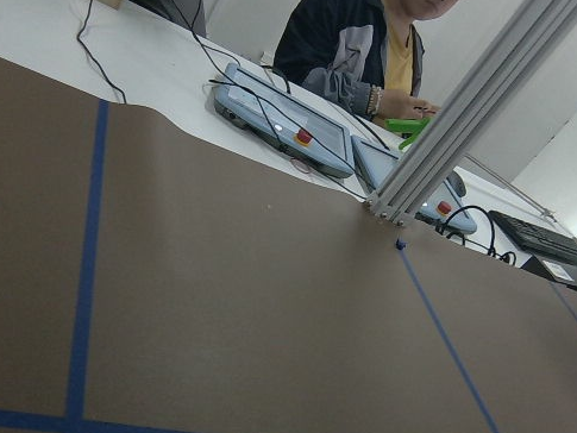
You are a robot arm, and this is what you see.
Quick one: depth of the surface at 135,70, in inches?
38.4 in
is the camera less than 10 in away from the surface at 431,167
Nope
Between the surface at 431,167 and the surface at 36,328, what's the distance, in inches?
21.0 in
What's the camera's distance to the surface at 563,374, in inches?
28.3 in
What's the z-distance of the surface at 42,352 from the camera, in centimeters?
34.1 cm
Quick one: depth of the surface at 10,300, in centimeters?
35.9 cm
